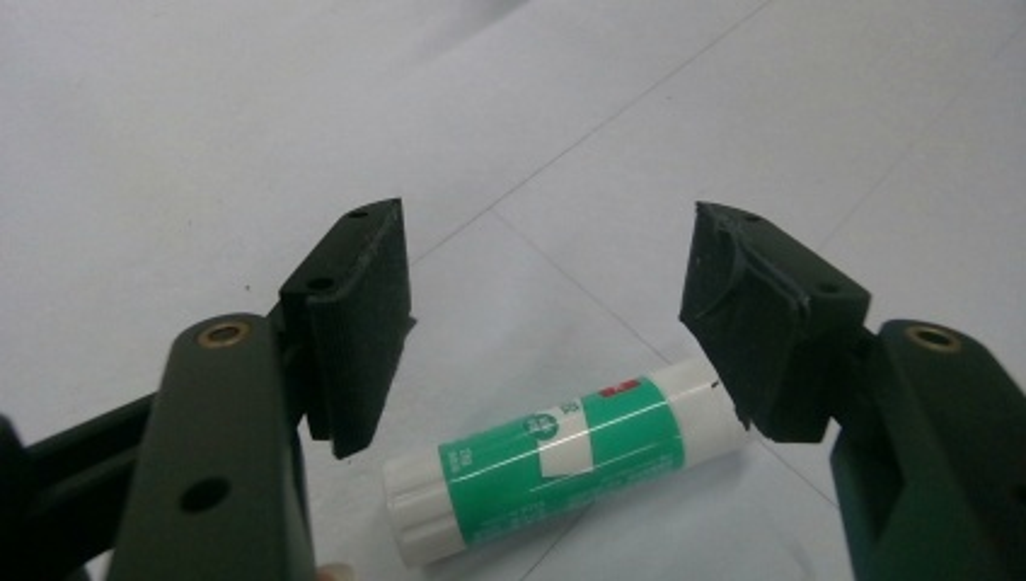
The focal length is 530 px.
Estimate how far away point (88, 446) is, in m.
0.068
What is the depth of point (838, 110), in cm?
21.5
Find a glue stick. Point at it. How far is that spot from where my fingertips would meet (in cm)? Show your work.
Where the fingertips would meet: at (536, 267), depth ≈ 10.8 cm
Glue stick: at (526, 470), depth ≈ 12.2 cm
Forward = object depth − fingertip depth = 12.2 − 10.8 = 1.4 cm
Right of the fingertips ≈ -0.2 cm
Down from the fingertips ≈ 4.7 cm
Total distance = √(forward² + right² + down²) = √(1.4² + (-0.2)² + 4.7²) = 4.9 cm
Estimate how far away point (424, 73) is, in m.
0.227
